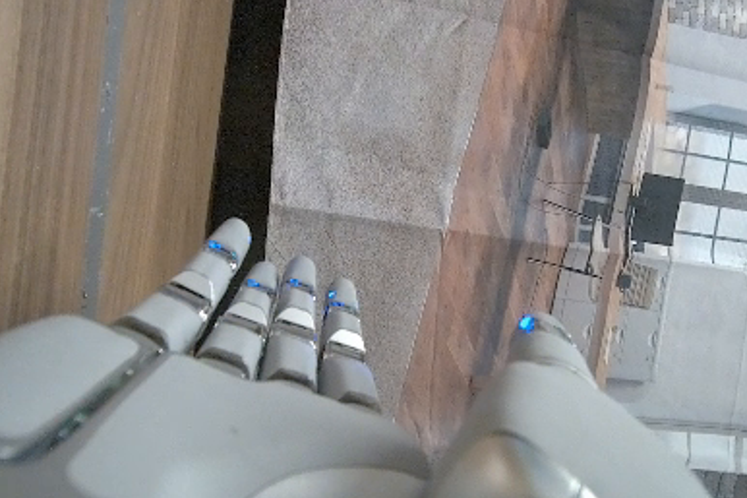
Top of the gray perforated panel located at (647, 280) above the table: 53.0 centimeters.
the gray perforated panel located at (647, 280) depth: 52.0 centimeters.
